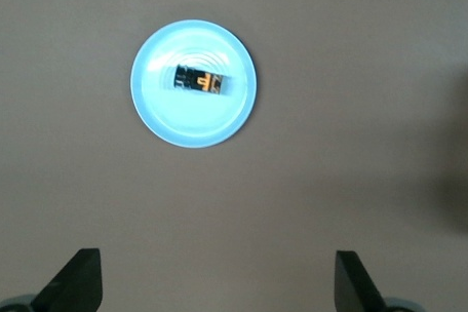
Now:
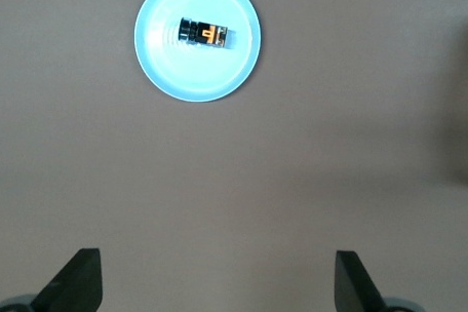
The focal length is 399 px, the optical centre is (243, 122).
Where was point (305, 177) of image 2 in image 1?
[301, 223]
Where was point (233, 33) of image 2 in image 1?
[229, 79]
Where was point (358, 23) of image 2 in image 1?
[354, 69]
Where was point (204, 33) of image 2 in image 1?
[199, 80]
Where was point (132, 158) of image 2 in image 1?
[127, 201]
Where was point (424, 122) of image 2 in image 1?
[422, 170]
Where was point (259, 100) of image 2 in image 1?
[254, 145]
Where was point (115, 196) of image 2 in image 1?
[109, 239]
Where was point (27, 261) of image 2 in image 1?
hidden
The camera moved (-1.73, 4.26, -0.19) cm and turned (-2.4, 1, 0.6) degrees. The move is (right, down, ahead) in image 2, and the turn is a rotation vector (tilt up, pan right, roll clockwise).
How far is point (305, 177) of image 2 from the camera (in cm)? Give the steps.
Same point in image 1: (301, 223)
Lens distortion: small
Without the rotation = (301, 223) rotated by (2.4, -1, -0.6) degrees = (294, 205)
Disparity in y = 205 - 177 = 28 px
Pixels from centre = 205 - 122 = 83 px
Depth = (focal length * move down - pixels from centre * move ahead) / disparity = (399 * 4.26 - 83 * (-0.19)) / 28 = (1699.74 - (-15.77)) / 28 = 1715.51 / 28 = 61.3 cm
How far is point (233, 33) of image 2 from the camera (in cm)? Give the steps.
Same point in image 1: (229, 79)
Lens distortion: small
Without the rotation = (229, 79) rotated by (2.4, -1, -0.6) degrees = (221, 62)
Disparity in y = 62 - 33 = 29 px
Pixels from centre = 62 - 122 = -60 px
Depth = (focal length * move down - pixels from centre * move ahead) / disparity = (399 * 4.26 - (-60) * (-0.19)) / 29 = (1699.74 - 11.4) / 29 = 1688.34 / 29 = 58.2 cm
